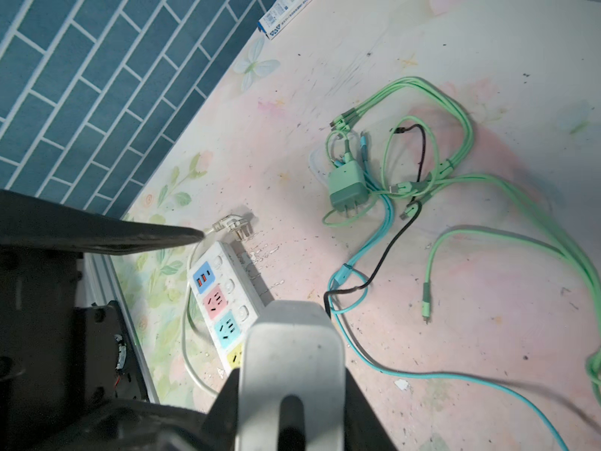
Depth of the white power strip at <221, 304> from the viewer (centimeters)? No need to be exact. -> 34 centimeters.
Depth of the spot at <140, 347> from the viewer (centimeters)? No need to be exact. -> 43 centimeters.
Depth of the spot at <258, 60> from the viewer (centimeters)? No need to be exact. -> 49 centimeters.
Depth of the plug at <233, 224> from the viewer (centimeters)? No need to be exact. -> 37 centimeters.
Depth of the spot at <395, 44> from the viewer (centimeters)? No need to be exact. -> 37 centimeters.
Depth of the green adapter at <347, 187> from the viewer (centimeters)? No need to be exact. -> 31 centimeters.
